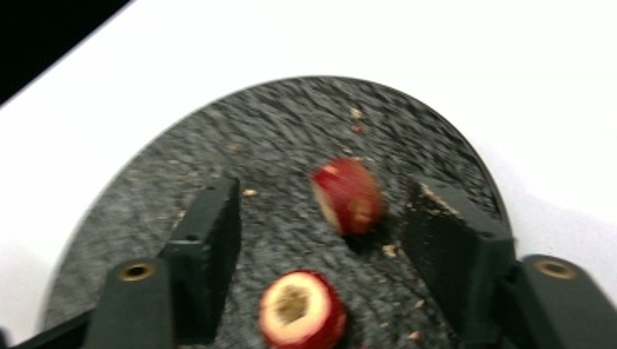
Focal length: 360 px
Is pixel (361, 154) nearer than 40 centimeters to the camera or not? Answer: Yes
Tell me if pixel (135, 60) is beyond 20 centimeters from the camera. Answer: Yes
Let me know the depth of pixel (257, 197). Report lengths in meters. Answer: 0.186 meters
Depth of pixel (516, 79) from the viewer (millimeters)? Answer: 190 millimeters
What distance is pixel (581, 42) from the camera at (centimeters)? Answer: 19.0 centimeters
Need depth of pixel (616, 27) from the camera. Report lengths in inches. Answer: 7.4 inches
